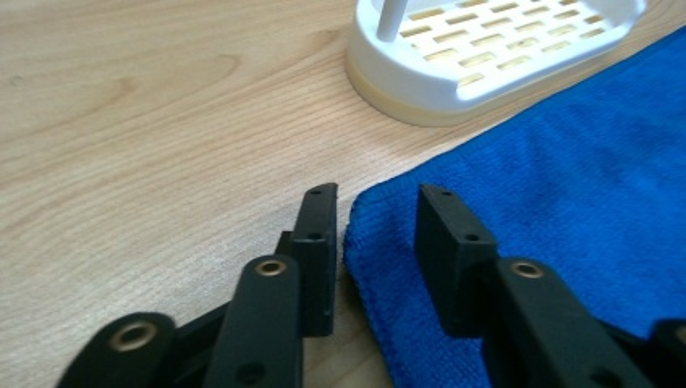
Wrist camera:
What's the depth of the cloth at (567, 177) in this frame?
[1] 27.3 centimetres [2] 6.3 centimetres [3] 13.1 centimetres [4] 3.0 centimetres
3
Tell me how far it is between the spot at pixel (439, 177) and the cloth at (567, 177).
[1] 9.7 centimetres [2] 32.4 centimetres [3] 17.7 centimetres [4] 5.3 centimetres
4
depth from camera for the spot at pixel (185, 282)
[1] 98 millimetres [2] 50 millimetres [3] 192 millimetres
1
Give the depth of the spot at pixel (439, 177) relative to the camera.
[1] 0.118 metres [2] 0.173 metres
1
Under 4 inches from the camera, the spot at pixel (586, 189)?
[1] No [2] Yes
1
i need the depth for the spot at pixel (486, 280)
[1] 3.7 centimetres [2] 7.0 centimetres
2
